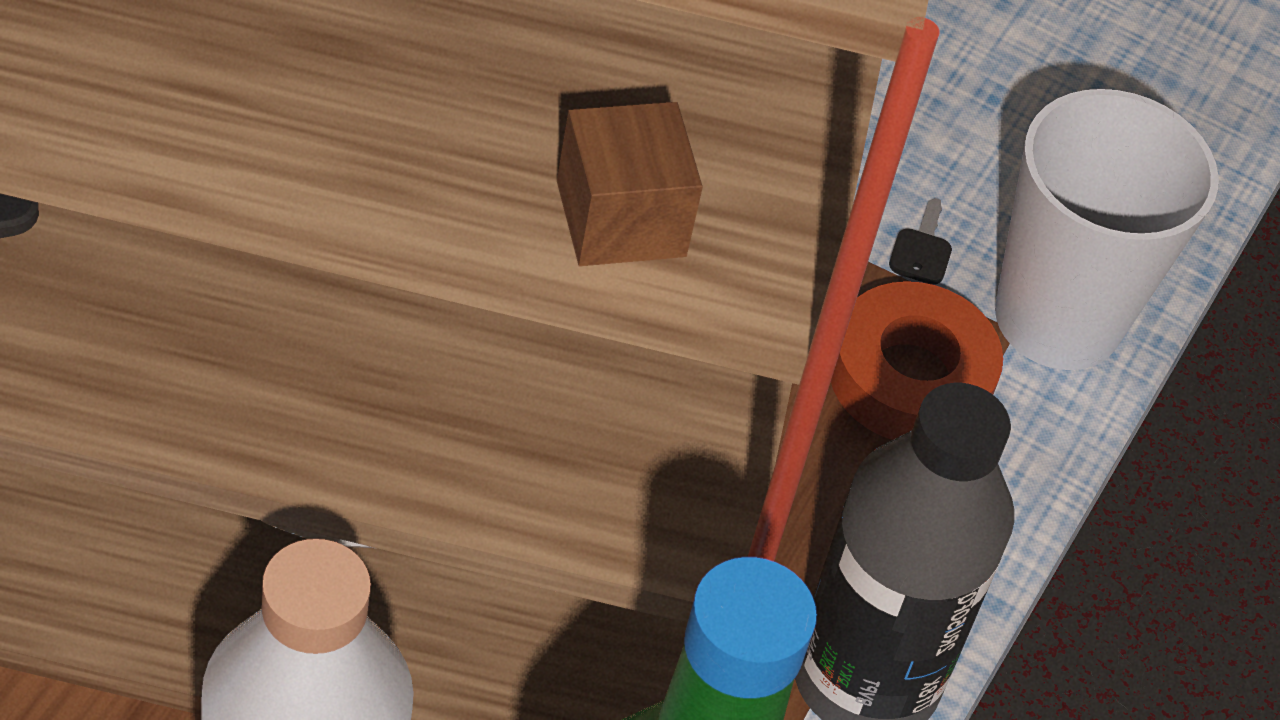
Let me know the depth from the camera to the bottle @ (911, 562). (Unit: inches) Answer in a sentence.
Seen from the camera, the bottle @ (911, 562) lies at a depth of 36.8 inches.

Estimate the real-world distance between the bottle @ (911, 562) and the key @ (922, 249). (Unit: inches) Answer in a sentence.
The vector from the bottle @ (911, 562) to the key @ (922, 249) has a length of 10.0 inches.

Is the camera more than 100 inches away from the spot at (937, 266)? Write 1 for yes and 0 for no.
0

